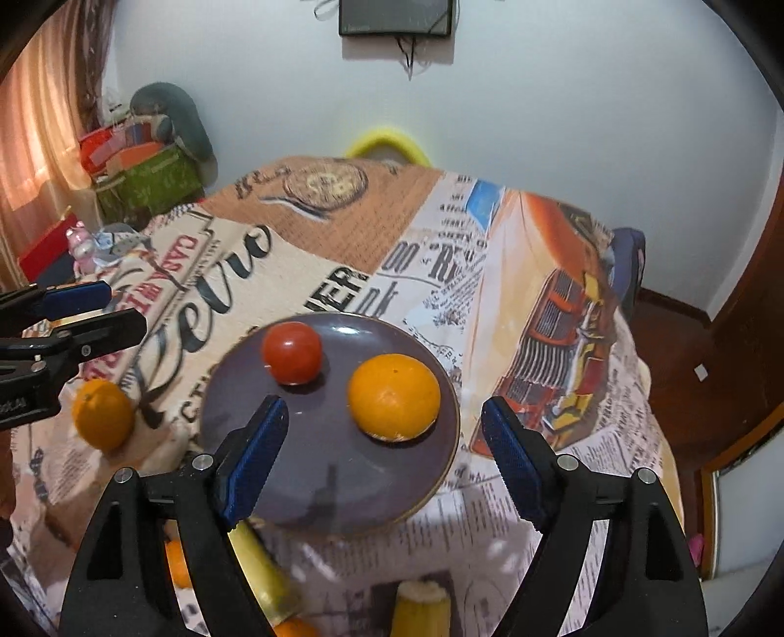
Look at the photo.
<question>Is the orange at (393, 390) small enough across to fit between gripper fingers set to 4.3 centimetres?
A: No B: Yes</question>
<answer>A</answer>
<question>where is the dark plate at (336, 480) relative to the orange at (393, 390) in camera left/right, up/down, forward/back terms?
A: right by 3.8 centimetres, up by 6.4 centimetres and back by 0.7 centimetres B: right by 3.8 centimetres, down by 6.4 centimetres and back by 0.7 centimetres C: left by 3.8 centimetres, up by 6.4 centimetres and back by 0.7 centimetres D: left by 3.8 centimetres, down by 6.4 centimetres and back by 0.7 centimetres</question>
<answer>D</answer>
